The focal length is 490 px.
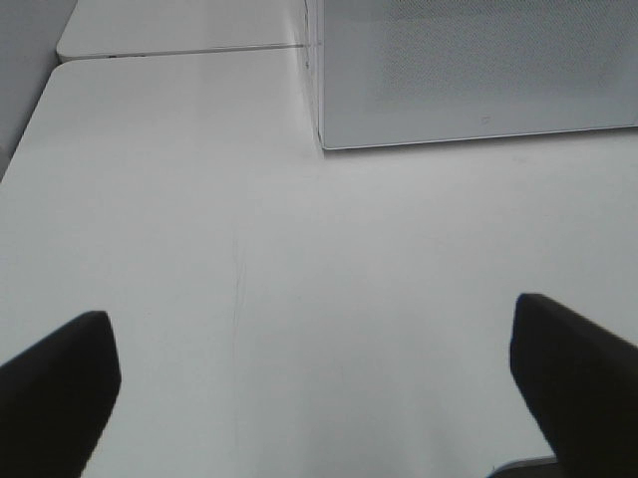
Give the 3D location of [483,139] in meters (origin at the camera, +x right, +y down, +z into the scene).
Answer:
(0.184, -0.085, 0.544)

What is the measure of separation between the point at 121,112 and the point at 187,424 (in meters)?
0.399

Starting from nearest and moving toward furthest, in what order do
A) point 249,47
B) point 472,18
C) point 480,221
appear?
point 472,18
point 480,221
point 249,47

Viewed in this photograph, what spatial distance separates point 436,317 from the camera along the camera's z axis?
402mm

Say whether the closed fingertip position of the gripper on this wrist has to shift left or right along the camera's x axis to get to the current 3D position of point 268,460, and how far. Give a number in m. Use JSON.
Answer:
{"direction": "left", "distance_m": 0.032}

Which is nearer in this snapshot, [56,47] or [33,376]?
[33,376]

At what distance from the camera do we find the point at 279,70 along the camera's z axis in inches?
25.64

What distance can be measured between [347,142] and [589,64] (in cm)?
23.8

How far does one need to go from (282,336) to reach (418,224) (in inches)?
6.63

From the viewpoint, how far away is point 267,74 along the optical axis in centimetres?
64.7

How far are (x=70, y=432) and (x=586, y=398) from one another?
10.1 cm

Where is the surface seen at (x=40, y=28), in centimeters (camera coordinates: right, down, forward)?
(-36.9, -25.2, 66.2)

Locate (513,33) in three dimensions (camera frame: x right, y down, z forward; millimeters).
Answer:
(173, -162, 436)

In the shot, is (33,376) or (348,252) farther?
(348,252)

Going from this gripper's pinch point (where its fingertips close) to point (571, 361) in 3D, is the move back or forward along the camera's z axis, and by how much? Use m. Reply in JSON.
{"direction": "back", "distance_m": 0.023}

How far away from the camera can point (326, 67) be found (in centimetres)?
45.3

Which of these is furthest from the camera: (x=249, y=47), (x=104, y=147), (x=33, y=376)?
(x=249, y=47)

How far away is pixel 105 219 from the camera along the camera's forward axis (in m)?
0.485

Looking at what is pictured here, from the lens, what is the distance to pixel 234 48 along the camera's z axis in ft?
2.266

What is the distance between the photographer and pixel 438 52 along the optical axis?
44.4cm

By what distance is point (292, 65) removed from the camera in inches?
25.95

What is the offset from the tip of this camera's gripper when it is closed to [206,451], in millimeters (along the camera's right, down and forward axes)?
(-75, 128, 218)

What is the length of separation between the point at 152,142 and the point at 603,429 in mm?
543

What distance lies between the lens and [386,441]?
34.0 centimetres

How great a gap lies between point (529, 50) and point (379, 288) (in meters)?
0.256

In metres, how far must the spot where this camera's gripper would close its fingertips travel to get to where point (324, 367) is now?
0.269

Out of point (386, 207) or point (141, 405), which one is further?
point (386, 207)
